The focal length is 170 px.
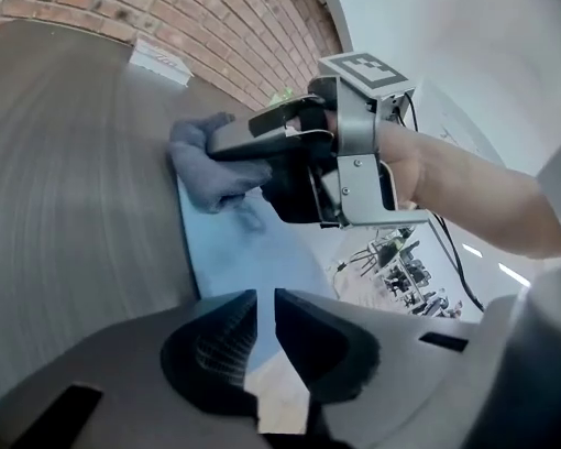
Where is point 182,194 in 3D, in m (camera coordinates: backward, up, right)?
(-0.125, 0.025, -0.083)

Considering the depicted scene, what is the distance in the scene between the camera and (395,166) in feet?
0.374

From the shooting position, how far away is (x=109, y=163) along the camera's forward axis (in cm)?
8.5

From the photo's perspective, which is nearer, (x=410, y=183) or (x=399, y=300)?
(x=410, y=183)

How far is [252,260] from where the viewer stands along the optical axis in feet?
0.493

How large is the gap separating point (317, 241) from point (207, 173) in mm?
215

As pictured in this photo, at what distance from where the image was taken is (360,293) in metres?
2.427

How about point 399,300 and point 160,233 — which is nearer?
point 160,233

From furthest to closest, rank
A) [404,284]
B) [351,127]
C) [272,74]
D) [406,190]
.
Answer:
[404,284] → [272,74] → [406,190] → [351,127]

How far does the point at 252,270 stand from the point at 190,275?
2.26 inches

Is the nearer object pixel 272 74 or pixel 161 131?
pixel 161 131

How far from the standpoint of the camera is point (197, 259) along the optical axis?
0.353 feet

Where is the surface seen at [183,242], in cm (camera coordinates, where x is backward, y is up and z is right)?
(-10.7, -1.4, -6.9)

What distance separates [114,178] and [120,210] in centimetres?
3.0

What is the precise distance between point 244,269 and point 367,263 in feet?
11.926

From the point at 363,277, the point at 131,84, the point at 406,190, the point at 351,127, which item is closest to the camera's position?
the point at 351,127

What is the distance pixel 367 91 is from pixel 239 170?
0.112 m

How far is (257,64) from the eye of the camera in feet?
1.878

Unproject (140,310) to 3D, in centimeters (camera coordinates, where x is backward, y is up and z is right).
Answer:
(-6.4, -4.7, -7.0)

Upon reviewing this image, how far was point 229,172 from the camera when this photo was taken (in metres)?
0.124

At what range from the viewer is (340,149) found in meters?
0.105

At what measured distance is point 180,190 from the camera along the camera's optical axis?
0.126 m

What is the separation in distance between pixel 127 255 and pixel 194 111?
1.007 feet
